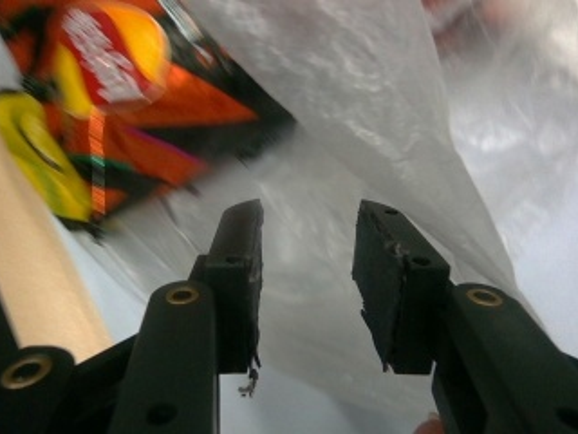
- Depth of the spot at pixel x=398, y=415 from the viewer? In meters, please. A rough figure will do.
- The depth is 0.13 m.
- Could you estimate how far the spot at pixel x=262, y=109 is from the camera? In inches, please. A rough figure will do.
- It's roughly 6 in from the lens.
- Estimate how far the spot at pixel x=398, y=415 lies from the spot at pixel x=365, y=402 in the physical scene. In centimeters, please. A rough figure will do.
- Around 1 cm, point to point.
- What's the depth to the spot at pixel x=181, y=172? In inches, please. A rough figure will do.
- Roughly 6 in from the viewpoint.
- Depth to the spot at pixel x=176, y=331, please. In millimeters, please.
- 61 mm from the camera.
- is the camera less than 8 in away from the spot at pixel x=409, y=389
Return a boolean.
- True
